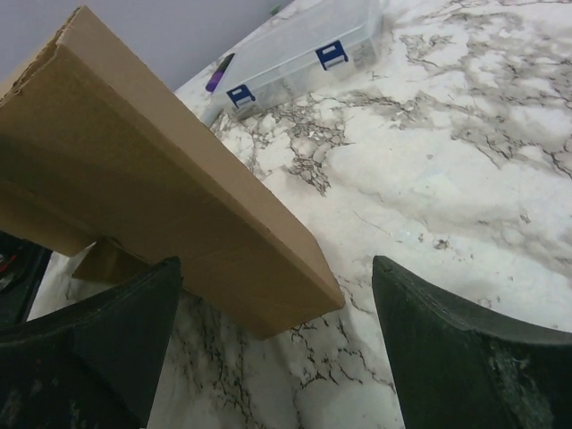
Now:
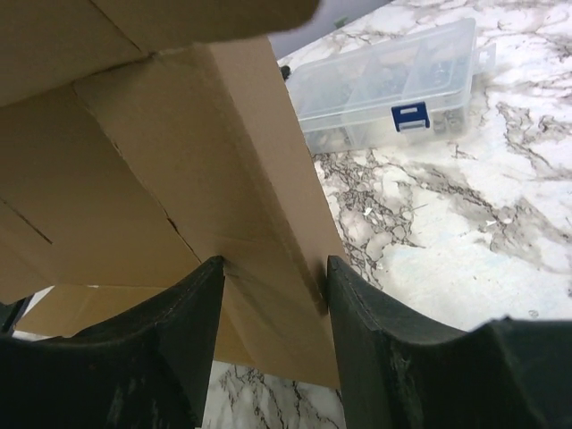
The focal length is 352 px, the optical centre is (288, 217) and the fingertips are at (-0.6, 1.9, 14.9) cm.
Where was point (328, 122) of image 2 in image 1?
[269, 77]
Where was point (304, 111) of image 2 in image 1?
[249, 74]
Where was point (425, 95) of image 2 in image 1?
[340, 35]
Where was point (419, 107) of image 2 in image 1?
[336, 45]
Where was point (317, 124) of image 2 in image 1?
[261, 80]
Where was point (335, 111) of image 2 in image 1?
[273, 66]
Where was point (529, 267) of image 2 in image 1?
[426, 131]
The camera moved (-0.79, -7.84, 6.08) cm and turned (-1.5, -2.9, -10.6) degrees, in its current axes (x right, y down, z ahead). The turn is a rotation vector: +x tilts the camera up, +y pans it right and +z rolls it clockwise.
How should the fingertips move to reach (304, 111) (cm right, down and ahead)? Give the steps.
In image 1: (249, 74)
Lens distortion: small
Without the rotation = (249, 74) rotated by (1.5, 2.9, 10.6) degrees = (295, 60)
Disparity in y = 60 - 111 = -51 px
Pixels from centre = 60 - 217 = -157 px
Depth = (focal length * move down - pixels from centre * move ahead) / disparity = (352 * (-7.84) - (-157) * 6.08) / (-51) = (-2759.68 - (-954.56)) / (-51) = -1805.12 / (-51) = 35.4 cm
Right of the camera = (x - centre x) * depth / focal length = (304 - 288) * 35.4 / 352 = 1.6 cm
Down from the camera = (y - centre y) * depth / focal length = (111 - 217) * 35.4 / 352 = -10.7 cm
From the fingertips = (right, down, depth) - fingertips = (1.6, -10.7, 35.4) - (-0.6, 1.9, 14.9) = (2.2, -12.6, 20.5) cm
Is that point where the fingertips would close? no
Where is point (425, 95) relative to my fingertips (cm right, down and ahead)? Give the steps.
In image 1: (340, 35)
Lens distortion: small
Without the rotation = (340, 35) rotated by (1.5, 2.9, 10.6) degrees = (394, 36)
Disparity in y = 36 - 95 = -59 px
Pixels from centre = 36 - 217 = -181 px
Depth = (focal length * move down - pixels from centre * move ahead) / disparity = (352 * (-7.84) - (-181) * 6.08) / (-59) = (-2759.68 - (-1100.48)) / (-59) = -1659.2 / (-59) = 28.1 cm
Right of the camera: about 11.1 cm
Down from the camera: about -9.8 cm
From the fingertips = (right, down, depth) - fingertips = (11.1, -9.8, 28.1) - (-0.6, 1.9, 14.9) = (11.7, -11.7, 13.2) cm
Is that point where the fingertips would close? no
